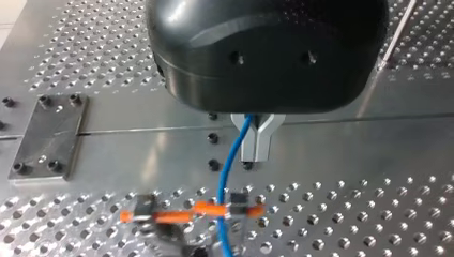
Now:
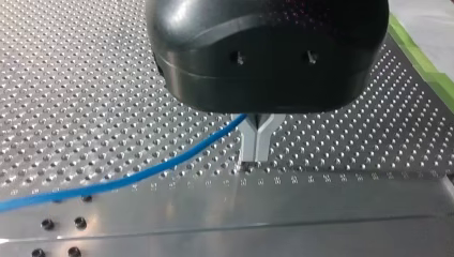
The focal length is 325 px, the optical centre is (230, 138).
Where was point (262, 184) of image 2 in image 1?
[412, 80]
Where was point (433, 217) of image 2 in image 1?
out of view
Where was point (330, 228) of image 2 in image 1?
out of view
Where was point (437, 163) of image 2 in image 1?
out of view
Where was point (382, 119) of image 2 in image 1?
out of view
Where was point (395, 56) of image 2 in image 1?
out of view
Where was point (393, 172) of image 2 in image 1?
out of view
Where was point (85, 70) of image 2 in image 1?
out of view
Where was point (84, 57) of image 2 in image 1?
out of view
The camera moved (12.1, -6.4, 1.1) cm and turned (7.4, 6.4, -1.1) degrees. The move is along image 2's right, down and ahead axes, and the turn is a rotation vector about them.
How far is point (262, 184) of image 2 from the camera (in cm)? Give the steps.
In image 1: (412, 80)
Lens distortion: small
With the camera's turn undone = (412, 80) rotated by (-7.4, -6.4, 1.1) degrees = (365, 127)
Shift in x = 365 - 262 = 103 px
Pixels from centre = 365 - 230 = 135 px
Depth = (focal length * move right - pixels from centre * move ahead) / shift = (325 * 12.1 - 135 * 1.1) / 103 = (3932.5 - 148.5) / 103 = 3784 / 103 = 36.7 cm
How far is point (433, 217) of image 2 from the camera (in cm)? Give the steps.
In image 1: out of view, so can't triangulate
Depth ~ 35.8 cm
